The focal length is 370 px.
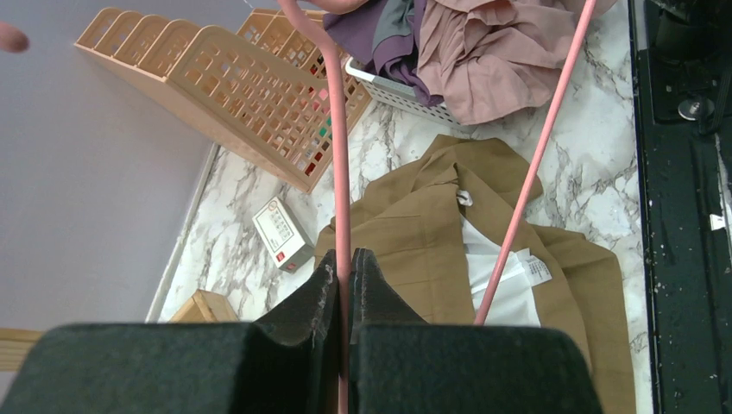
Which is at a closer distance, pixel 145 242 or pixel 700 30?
pixel 700 30

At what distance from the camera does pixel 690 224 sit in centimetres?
36.9

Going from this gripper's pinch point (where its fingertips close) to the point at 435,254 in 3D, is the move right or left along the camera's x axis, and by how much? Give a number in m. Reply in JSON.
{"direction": "right", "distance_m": 0.080}

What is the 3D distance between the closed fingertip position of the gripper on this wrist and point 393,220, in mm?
264

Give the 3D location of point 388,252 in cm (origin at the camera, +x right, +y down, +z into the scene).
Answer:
(2.1, 4.6, 42.2)

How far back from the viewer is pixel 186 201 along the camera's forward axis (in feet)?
2.413

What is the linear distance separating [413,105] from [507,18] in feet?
0.546

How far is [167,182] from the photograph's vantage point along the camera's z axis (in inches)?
27.64

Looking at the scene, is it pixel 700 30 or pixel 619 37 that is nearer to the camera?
pixel 700 30

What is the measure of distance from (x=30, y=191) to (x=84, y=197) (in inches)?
2.58

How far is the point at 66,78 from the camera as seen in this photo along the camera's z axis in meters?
0.561

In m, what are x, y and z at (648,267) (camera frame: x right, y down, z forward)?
(0.283, 0.057, 0.374)

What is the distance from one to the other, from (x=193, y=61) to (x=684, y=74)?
54.7 cm

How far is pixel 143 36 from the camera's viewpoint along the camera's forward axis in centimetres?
50.2

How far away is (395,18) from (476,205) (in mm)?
304

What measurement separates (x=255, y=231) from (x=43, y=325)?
1.065 feet

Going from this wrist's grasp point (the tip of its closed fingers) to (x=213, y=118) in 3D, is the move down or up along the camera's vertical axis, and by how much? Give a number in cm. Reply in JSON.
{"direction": "up", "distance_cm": 12.9}

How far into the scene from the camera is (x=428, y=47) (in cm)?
46.3

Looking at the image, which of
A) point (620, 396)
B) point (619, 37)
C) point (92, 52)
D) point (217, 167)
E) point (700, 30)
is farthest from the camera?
point (217, 167)

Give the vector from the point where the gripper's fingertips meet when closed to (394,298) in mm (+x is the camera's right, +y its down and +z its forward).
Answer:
(13, 3, -55)

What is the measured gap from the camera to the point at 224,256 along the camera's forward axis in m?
0.641

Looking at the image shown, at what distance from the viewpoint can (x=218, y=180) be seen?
73.0 cm

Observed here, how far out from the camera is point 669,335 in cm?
34.4

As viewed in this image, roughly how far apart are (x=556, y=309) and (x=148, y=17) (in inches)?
25.95

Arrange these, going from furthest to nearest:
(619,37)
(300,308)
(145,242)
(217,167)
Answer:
1. (217,167)
2. (145,242)
3. (619,37)
4. (300,308)

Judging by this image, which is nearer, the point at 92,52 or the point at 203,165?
the point at 92,52

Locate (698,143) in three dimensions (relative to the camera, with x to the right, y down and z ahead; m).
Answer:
(0.350, -0.072, 0.393)
